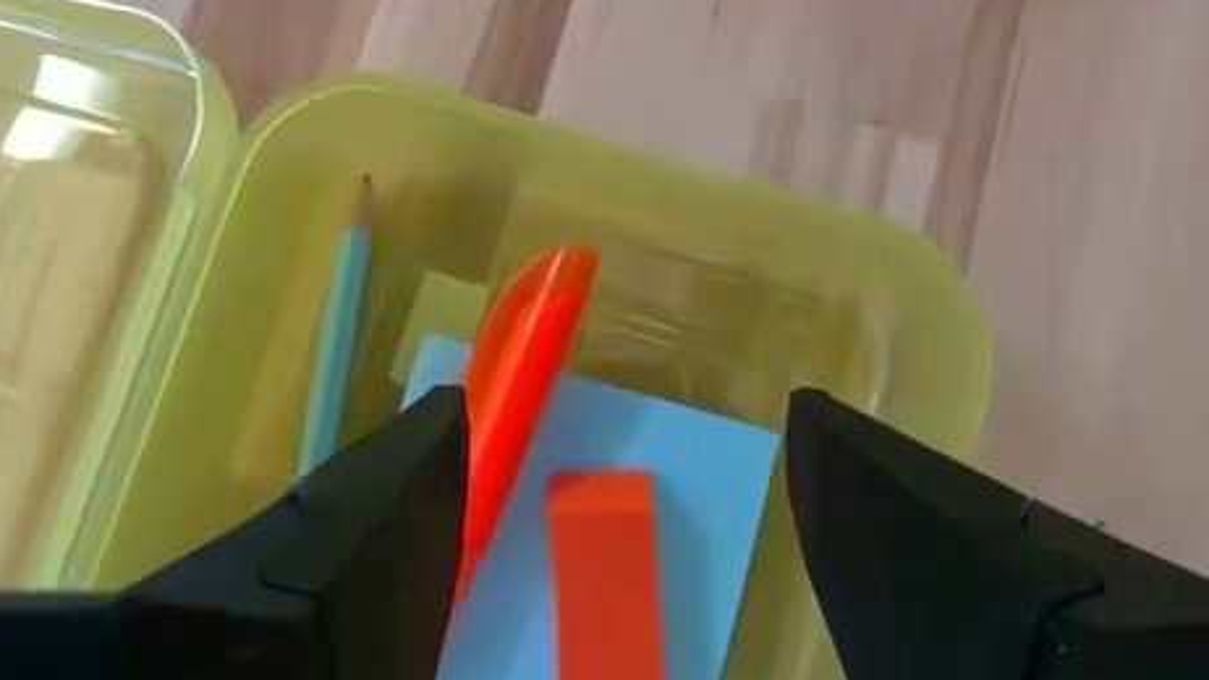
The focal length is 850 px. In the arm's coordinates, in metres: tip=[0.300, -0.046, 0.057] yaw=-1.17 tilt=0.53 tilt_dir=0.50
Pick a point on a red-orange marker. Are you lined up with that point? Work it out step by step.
Red-orange marker: at (519, 372)
Spot straight below the gripper: (635, 435)
Offset right in the picture ≈ -0.023 m
Offset up in the picture ≈ 0.012 m
Picture right, in the arm's axes = (cos(yaw), sin(yaw)) = (cos(-1.17), sin(-1.17)) = (0.390, -0.921)
Picture up, in the arm's axes = (-sin(yaw), cos(yaw)) = (0.921, 0.390)
Move = offset right · picture right + offset up · picture up = -0.023 · (0.390, -0.921) + 0.012 · (0.921, 0.390) = (0.002, 0.026) m
New position = tip + move = (0.300, -0.046) + (0.002, 0.026) = (0.302, -0.020) m
Length of the move = √(0.002² + 0.026²) = 0.026 m
Lined up (within 0.02 m)? 0.026 ≥ 0.02, so no
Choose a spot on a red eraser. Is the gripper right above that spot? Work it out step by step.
Red eraser: at (603, 597)
Spot straight below the gripper: (635, 435)
Offset right in the picture ≈ -0.007 m
Offset up in the picture ≈ -0.032 m
Picture right, in the arm's axes = (cos(yaw), sin(yaw)) = (cos(-1.17), sin(-1.17)) = (0.390, -0.921)
Picture up, in the arm's axes = (-sin(yaw), cos(yaw)) = (0.921, 0.390)
Move = offset right · picture right + offset up · picture up = -0.007 · (0.390, -0.921) + (-0.032) · (0.921, 0.390) = (-0.032, -0.006) m
New position = tip + move = (0.300, -0.046) + (-0.032, -0.006) = (0.268, -0.052) m
Length of the move = √((-0.032)² + (-0.006)²) = 0.033 m
Lined up (within 0.02 m)? 0.033 ≥ 0.02, so no
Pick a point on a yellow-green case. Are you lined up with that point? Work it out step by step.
Yellow-green case: at (587, 200)
Spot straight below the gripper: (635, 435)
Offset right in the picture ≈ -0.010 m
Offset up in the picture ≈ 0.053 m
Picture right, in the arm's axes = (cos(yaw), sin(yaw)) = (cos(-1.17), sin(-1.17)) = (0.390, -0.921)
Picture up, in the arm's axes = (-sin(yaw), cos(yaw)) = (0.921, 0.390)
Move = offset right · picture right + offset up · picture up = -0.010 · (0.390, -0.921) + 0.053 · (0.921, 0.390) = (0.045, 0.030) m
New position = tip + move = (0.300, -0.046) + (0.045, 0.030) = (0.345, -0.016) m
Length of the move = √(0.045² + 0.030²) = 0.054 m
Lined up (within 0.02 m)? 0.054 ≥ 0.02, so no
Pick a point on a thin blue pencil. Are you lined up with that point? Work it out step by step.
Thin blue pencil: at (344, 341)
Spot straight below the gripper: (635, 435)
Offset right in the picture ≈ -0.063 m
Offset up in the picture ≈ 0.020 m
Picture right, in the arm's axes = (cos(yaw), sin(yaw)) = (cos(-1.17), sin(-1.17)) = (0.390, -0.921)
Picture up, in the arm's axes = (-sin(yaw), cos(yaw)) = (0.921, 0.390)
Move = offset right · picture right + offset up · picture up = -0.063 · (0.390, -0.921) + 0.020 · (0.921, 0.390) = (-0.006, 0.066) m
New position = tip + move = (0.300, -0.046) + (-0.006, 0.066) = (0.294, 0.020) m
Length of the move = √((-0.006)² + 0.066²) = 0.066 m
Lined up (within 0.02 m)? 0.066 ≥ 0.02, so no
